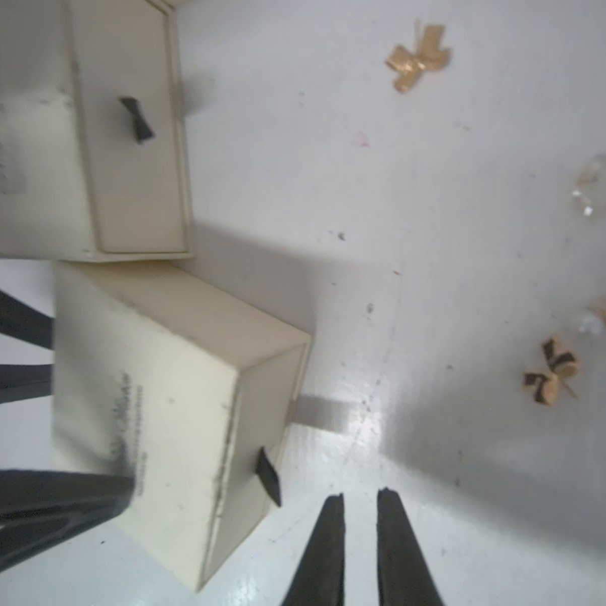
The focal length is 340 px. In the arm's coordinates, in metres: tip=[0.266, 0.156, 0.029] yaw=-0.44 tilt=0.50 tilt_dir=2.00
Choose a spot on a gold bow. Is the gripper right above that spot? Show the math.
Gold bow: at (431, 57)
Where the gripper would land: (365, 468)
Gap right in the picture: about 0.016 m
Gap up in the picture: about 0.112 m
Picture right, in the arm's axes = (cos(yaw), sin(yaw)) = (cos(-0.44), sin(-0.44)) = (0.905, -0.426)
Picture up, in the arm's axes = (-sin(yaw), cos(yaw)) = (0.426, 0.905)
Move = gap right * picture right + gap up * picture up = 0.016 * (0.905, -0.426) + 0.112 * (0.426, 0.905) = (0.062, 0.095) m
Target = tip + move = (0.266, 0.156) + (0.062, 0.095) = (0.328, 0.251) m
Distance to move = sqrt(0.062^2 + 0.095^2) = 0.113 m
Lined up (within 0.02 m)? 0.113 >= 0.02, so no
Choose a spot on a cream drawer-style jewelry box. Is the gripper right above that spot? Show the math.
Cream drawer-style jewelry box: at (57, 77)
Where the gripper would land: (365, 468)
Gap right in the picture: about -0.082 m
Gap up in the picture: about 0.112 m
Picture right, in the arm's axes = (cos(yaw), sin(yaw)) = (cos(-0.44), sin(-0.44)) = (0.905, -0.426)
Picture up, in the arm's axes = (-sin(yaw), cos(yaw)) = (0.426, 0.905)
Move = gap right * picture right + gap up * picture up = -0.082 * (0.905, -0.426) + 0.112 * (0.426, 0.905) = (-0.026, 0.136) m
Target = tip + move = (0.266, 0.156) + (-0.026, 0.136) = (0.240, 0.292) m
Distance to move = sqrt((-0.026)^2 + 0.136^2) = 0.138 m
Lined up (within 0.02 m)? 0.138 >= 0.02, so no
